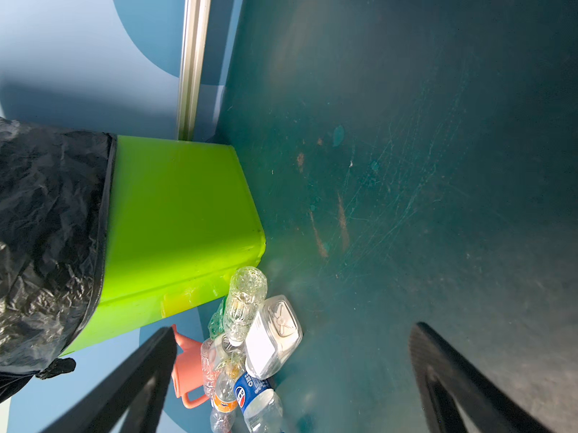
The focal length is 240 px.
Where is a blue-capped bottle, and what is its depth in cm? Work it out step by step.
Location: (255, 393)
Edge pixels: (242, 411), (278, 396)
Apparent span = sqrt((278 - 242)^2 + (411 - 396)^2) = 39 px
True span ≈ 6.0 cm
Distance = focal length * true span / apparent span = 240 * 6.0 / 39 = 36.9 cm
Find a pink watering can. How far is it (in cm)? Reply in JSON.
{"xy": [187, 375], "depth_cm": 66.4}
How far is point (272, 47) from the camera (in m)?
0.336
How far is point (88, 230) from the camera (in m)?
0.279
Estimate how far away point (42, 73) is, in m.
0.372
